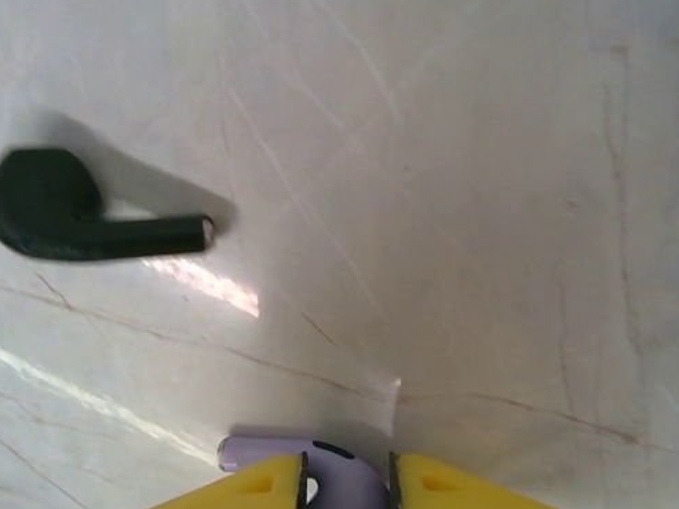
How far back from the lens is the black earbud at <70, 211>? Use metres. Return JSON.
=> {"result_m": 0.078}
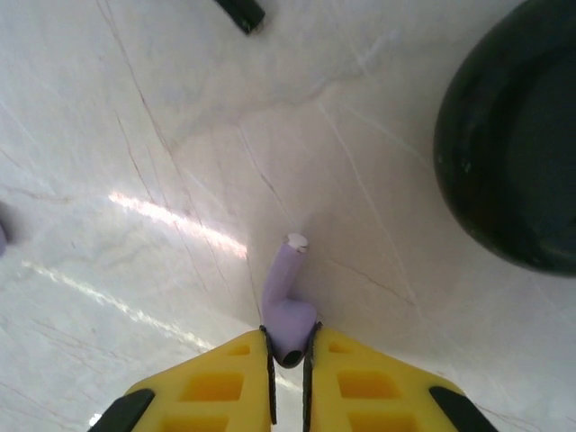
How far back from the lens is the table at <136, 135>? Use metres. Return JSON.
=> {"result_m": 0.086}
